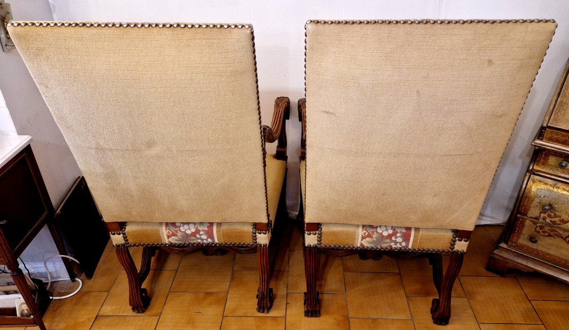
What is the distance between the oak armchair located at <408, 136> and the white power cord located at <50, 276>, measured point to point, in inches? About 63.5 inches.
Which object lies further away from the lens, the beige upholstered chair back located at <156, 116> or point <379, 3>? Point <379, 3>.
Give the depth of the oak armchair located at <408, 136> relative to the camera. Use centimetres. About 134.4 centimetres.
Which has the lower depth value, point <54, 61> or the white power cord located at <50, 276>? Point <54, 61>.
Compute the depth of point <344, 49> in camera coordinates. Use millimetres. About 1237 millimetres.
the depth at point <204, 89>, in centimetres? About 130.0 centimetres.
